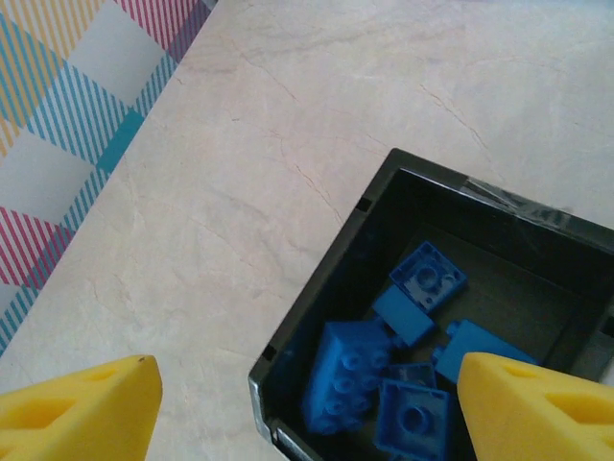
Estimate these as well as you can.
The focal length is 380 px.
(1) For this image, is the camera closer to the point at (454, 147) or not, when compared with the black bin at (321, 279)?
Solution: No
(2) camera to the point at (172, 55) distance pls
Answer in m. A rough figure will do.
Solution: 0.50m
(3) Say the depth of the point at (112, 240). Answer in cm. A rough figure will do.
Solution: 39cm
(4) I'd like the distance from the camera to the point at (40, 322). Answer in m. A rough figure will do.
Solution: 0.40m
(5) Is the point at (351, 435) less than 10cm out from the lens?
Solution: No
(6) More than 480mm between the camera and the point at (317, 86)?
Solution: No
